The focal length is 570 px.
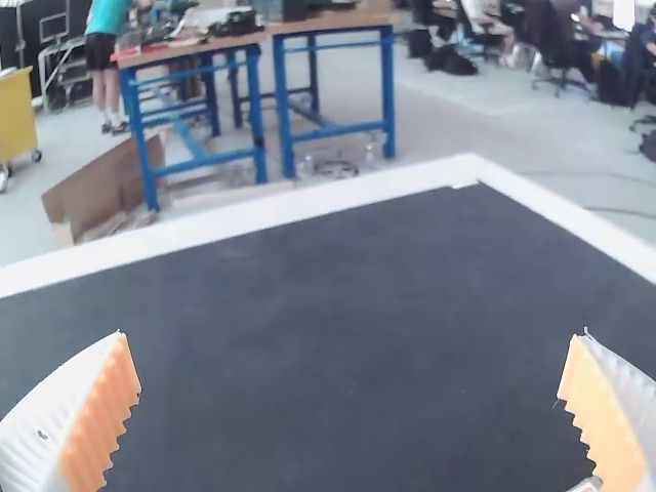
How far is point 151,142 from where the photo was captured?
2.854 meters

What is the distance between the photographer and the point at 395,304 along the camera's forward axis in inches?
29.50

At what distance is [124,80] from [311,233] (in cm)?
211.6

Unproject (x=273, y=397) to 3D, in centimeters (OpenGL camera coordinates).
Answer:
(-8.8, -15.4, -59.8)

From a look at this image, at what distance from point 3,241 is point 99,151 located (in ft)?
4.804

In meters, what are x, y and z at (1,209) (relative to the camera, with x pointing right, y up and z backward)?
(-2.295, 0.305, -2.988)

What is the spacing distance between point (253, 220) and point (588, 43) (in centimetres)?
470.9

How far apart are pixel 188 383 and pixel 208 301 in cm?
17.7

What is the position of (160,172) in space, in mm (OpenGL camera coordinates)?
(-995, 431, -2745)

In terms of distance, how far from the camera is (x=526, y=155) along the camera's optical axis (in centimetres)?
328.4

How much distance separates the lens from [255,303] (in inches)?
30.20

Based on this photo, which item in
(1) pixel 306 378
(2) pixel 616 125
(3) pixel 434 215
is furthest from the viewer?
(2) pixel 616 125

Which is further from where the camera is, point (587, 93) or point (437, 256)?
point (587, 93)

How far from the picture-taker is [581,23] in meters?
4.535

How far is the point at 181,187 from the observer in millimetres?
2932

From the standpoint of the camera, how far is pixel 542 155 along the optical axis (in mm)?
3295

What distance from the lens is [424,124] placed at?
12.736 feet

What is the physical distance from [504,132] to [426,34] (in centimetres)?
274.2

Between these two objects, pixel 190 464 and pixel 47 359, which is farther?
pixel 47 359

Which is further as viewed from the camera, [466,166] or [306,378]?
[466,166]

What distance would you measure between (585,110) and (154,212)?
3566mm

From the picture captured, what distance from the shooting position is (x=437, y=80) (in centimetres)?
524.9

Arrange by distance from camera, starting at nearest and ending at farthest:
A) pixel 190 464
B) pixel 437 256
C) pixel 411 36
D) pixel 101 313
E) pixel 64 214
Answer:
1. pixel 190 464
2. pixel 101 313
3. pixel 437 256
4. pixel 64 214
5. pixel 411 36
